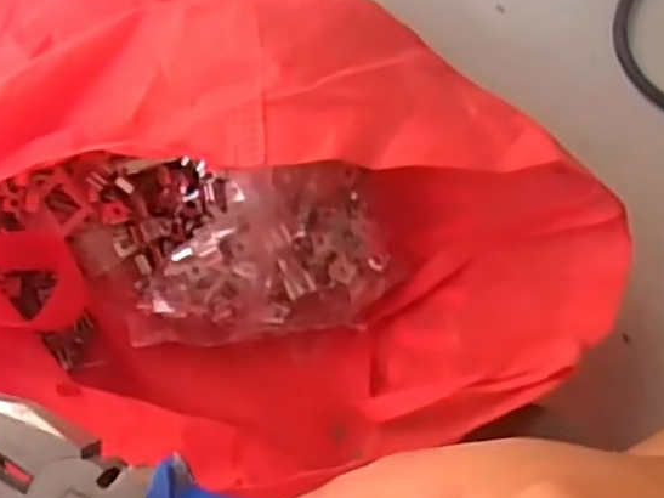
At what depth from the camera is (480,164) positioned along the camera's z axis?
16.41 inches

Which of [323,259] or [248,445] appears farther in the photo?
[323,259]

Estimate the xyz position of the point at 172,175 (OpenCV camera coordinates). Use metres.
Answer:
(-0.090, -0.041, 0.483)

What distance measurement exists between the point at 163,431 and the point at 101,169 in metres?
0.164

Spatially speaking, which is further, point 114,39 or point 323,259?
point 323,259

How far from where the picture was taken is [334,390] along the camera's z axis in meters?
0.488

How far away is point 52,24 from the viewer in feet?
1.507

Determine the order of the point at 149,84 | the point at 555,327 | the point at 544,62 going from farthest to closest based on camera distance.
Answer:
the point at 544,62 → the point at 555,327 → the point at 149,84

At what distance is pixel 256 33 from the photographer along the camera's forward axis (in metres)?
0.421

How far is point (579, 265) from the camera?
45.7 cm

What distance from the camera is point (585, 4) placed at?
1.727 ft

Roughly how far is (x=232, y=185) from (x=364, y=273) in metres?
0.085

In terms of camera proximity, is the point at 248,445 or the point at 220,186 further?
the point at 220,186

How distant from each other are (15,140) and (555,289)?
0.901 ft

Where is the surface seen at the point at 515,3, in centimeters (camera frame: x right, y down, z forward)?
(10.0, -13.8, 52.9)

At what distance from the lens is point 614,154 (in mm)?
523

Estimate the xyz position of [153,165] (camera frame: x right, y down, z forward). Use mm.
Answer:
(-101, -46, 483)

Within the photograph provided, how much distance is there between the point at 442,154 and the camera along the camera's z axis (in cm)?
41.8

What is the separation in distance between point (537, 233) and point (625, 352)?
0.310 ft

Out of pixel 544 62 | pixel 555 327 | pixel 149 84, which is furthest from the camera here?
pixel 544 62

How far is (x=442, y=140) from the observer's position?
16.78 inches

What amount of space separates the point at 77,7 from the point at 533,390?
30.1cm

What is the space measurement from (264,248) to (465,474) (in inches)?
11.25
